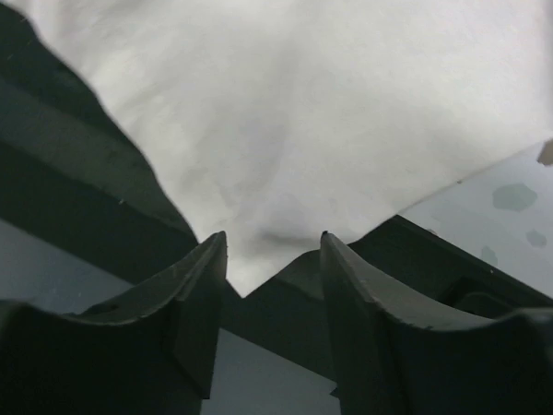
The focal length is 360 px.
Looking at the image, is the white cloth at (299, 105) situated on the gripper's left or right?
Right
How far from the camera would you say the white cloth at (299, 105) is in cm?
16.5 cm
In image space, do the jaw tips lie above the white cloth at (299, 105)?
No
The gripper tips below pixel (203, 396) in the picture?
No
